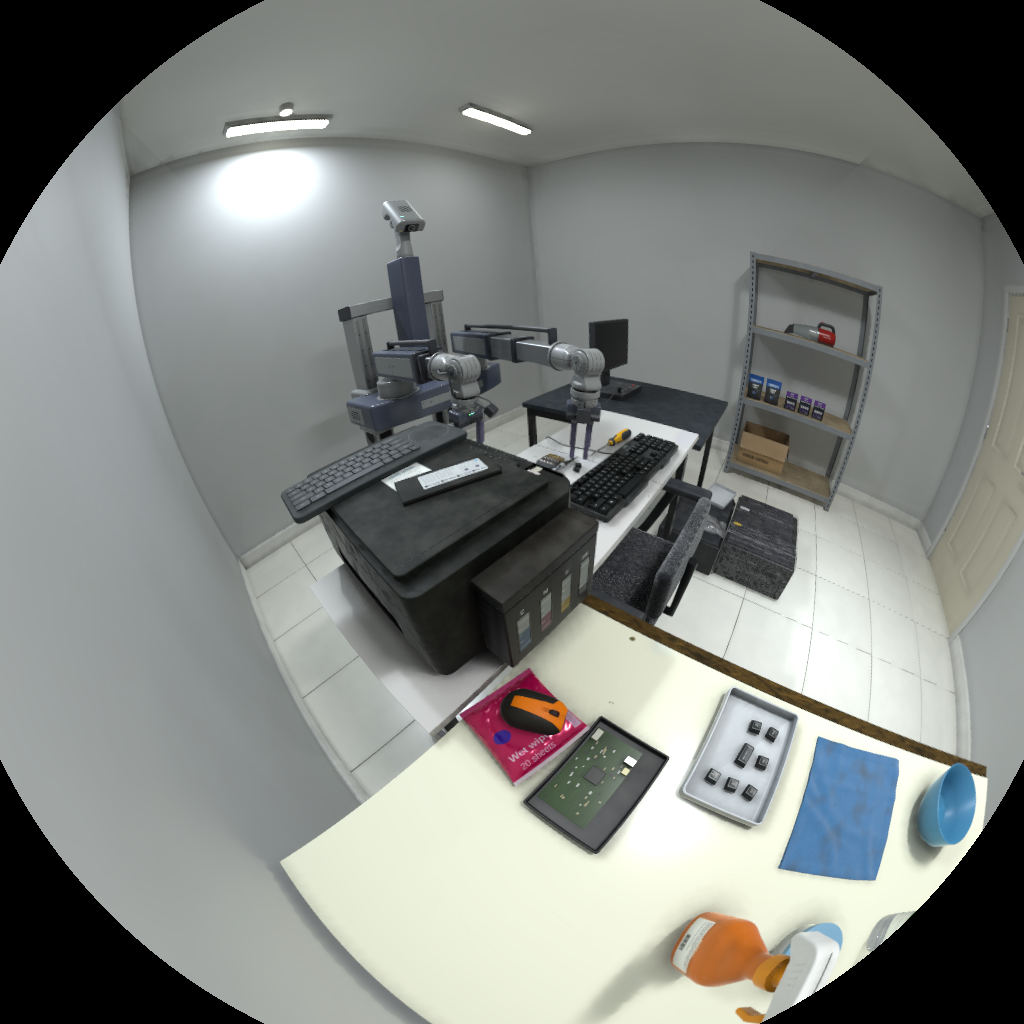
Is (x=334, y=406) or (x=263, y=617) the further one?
(x=334, y=406)

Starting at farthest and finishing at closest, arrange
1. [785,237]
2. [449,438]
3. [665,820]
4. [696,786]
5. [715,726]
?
[785,237] → [449,438] → [715,726] → [696,786] → [665,820]

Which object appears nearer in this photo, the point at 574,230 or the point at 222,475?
the point at 222,475

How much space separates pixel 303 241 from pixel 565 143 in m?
2.125

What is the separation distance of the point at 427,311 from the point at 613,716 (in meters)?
1.454

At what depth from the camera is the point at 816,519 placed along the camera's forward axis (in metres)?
1.674

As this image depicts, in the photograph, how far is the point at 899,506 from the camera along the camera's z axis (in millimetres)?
1451

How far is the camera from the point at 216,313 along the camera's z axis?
44.05 inches

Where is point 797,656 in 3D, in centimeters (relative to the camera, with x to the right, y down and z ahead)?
(121.4, 61.4, 100.7)

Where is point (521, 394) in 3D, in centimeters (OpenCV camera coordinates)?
(9.4, -116.6, 326.6)

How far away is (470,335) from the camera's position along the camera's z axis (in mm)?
1068

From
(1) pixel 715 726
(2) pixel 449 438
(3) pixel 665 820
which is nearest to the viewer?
(3) pixel 665 820

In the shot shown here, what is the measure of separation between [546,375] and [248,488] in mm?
2903

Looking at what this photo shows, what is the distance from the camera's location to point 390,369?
931mm

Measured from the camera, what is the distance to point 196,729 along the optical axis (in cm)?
29.2

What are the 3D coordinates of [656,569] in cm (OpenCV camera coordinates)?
(42.7, 17.0, 94.3)

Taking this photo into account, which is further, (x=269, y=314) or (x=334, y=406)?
(x=334, y=406)

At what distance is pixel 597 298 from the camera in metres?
2.548

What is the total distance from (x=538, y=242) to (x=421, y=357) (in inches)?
111.59

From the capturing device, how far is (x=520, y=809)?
0.292 metres

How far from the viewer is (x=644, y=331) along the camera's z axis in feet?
8.038

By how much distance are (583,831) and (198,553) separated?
140.6cm

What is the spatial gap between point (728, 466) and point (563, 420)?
61.86 inches
